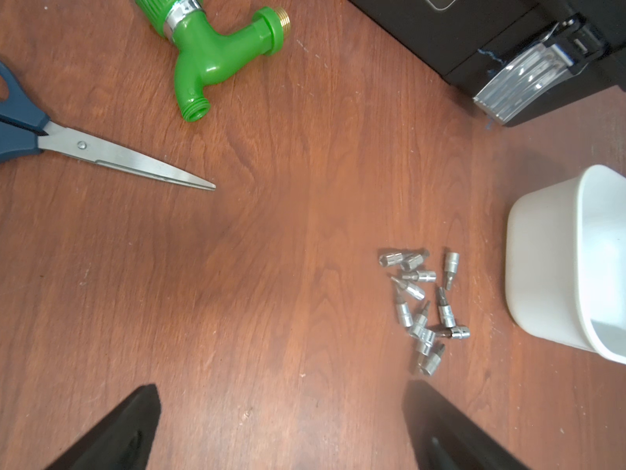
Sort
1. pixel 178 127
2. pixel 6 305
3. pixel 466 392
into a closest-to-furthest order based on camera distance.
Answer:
pixel 6 305 → pixel 178 127 → pixel 466 392

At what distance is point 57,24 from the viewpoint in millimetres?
150

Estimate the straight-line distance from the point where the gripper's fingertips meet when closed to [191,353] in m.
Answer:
0.098

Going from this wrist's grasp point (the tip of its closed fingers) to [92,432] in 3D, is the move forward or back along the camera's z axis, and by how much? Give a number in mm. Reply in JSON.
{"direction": "back", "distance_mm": 31}

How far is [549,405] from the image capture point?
313mm

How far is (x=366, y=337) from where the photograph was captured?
0.728ft

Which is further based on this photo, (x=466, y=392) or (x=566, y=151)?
(x=566, y=151)

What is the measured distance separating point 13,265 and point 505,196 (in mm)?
432

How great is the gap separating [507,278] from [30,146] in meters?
0.402

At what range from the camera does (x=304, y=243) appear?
0.208 metres

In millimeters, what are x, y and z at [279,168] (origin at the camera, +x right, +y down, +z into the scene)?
(-27, -48, 206)

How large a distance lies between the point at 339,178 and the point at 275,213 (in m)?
0.066

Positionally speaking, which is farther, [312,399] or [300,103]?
[300,103]

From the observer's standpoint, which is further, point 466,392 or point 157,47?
point 466,392

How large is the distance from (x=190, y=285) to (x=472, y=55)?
0.314 meters

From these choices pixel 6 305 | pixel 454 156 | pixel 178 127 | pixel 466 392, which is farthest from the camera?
pixel 454 156

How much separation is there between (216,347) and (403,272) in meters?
0.168

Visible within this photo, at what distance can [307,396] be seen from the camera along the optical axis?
0.193 m

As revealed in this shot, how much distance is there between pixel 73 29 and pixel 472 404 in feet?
1.379

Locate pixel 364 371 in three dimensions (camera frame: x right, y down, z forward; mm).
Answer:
(40, 104, 217)

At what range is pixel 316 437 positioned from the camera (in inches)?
7.54

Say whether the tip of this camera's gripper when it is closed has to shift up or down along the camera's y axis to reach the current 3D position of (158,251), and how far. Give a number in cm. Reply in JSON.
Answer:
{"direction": "up", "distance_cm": 4.3}

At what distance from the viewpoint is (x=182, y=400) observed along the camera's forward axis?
15.5 cm

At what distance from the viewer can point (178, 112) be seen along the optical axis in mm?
176

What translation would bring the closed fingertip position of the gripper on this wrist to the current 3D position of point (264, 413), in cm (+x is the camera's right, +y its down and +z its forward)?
(-2.4, 6.3, 8.4)

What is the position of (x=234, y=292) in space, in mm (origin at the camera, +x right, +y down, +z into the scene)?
(-55, 38, 178)

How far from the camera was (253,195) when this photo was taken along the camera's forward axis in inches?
7.61
